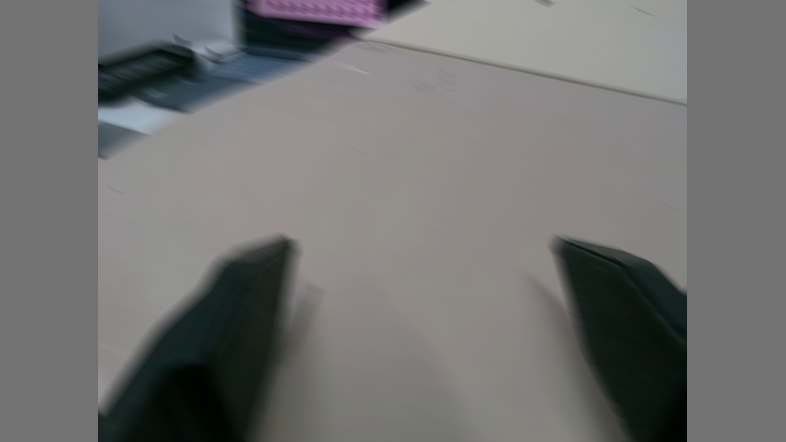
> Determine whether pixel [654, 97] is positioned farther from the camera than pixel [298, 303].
yes
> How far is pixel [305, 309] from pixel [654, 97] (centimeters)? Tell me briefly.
About 25.2 cm, straight-line.
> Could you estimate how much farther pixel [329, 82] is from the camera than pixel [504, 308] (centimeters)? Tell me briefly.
13.1 cm behind.
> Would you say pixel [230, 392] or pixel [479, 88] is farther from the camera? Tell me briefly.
It's pixel [479, 88].
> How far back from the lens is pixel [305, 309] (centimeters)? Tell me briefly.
Depth: 10.9 cm.
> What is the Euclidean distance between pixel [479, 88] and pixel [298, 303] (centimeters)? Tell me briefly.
It comes to 18.9 cm.
